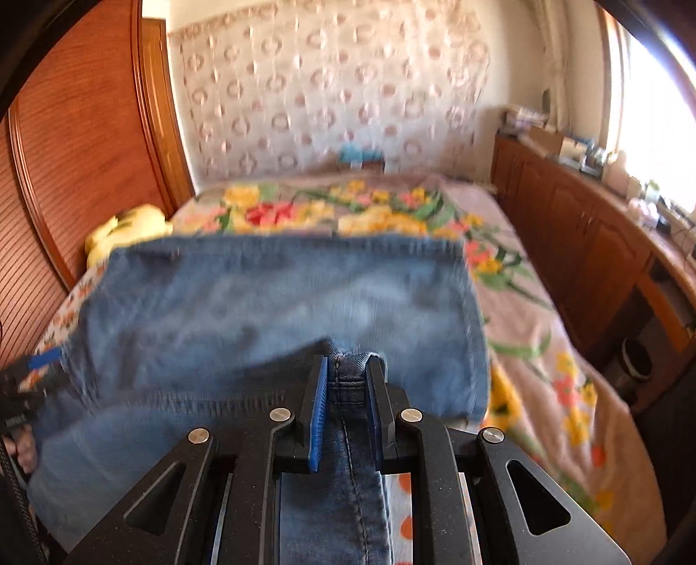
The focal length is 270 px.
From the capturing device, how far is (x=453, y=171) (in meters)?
1.736

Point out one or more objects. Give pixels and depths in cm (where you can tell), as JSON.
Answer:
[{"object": "floral blanket", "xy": [543, 347], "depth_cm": 51.3}, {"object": "pants", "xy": [348, 378]}, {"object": "blurred denim", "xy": [260, 304], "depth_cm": 27.0}]

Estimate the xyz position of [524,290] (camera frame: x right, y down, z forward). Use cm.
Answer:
(50.6, -2.6, 66.6)

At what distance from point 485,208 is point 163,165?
150.3 cm

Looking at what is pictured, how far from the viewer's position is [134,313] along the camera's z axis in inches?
10.00

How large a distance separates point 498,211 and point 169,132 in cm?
224.3

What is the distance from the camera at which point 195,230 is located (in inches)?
36.32

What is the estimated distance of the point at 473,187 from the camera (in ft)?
3.938

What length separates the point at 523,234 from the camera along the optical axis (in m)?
1.412

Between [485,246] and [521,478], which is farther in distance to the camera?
[485,246]

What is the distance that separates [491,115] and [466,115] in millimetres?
217

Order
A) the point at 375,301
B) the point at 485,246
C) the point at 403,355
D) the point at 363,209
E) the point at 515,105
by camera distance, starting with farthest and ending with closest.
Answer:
the point at 515,105 > the point at 363,209 > the point at 485,246 > the point at 375,301 > the point at 403,355

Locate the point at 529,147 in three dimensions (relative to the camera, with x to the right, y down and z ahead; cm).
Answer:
(109.5, -91.1, 118.2)

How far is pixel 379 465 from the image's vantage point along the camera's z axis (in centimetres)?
6.7

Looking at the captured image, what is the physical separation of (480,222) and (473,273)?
34.7 cm

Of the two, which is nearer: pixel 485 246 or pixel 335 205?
pixel 485 246

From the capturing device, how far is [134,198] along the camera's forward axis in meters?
0.852

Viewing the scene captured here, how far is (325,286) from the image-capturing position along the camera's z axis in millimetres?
294
